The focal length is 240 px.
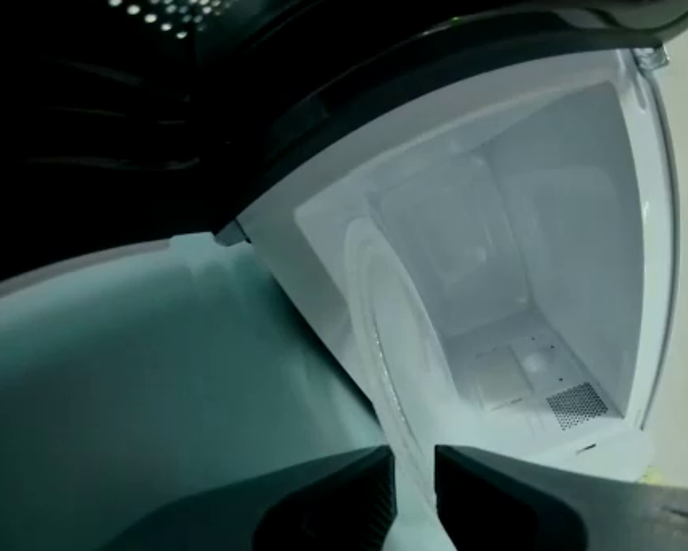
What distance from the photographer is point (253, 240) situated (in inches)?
5.53

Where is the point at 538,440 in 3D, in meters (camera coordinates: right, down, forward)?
(0.184, 0.159, 0.151)

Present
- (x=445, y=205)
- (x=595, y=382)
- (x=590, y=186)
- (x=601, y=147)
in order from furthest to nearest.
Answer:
(x=445, y=205)
(x=595, y=382)
(x=590, y=186)
(x=601, y=147)

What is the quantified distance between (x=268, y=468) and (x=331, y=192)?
14.3cm

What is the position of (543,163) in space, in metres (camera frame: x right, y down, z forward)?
(0.168, -0.111, 0.168)

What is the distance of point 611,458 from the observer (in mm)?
100

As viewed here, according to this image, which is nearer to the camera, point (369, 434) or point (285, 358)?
point (285, 358)

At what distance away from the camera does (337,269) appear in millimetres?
142

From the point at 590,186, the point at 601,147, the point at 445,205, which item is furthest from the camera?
the point at 445,205

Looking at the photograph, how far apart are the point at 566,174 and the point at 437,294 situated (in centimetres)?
27.4

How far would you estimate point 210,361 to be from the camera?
0.108 m

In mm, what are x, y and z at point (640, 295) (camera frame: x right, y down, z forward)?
(180, 2, 82)

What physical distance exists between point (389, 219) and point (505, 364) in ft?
0.891

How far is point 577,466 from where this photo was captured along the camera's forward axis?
12.0 centimetres

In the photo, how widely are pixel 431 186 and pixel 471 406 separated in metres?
0.309

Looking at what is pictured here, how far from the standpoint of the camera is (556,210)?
17.5cm

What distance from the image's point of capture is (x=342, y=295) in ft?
0.450

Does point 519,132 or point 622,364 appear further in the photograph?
point 519,132

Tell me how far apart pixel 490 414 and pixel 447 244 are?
0.256 m

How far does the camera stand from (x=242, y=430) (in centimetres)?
10.2

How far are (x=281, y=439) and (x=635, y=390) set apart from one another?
0.888 feet

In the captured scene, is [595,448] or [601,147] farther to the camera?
[595,448]

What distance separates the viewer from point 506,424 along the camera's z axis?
19.0 cm
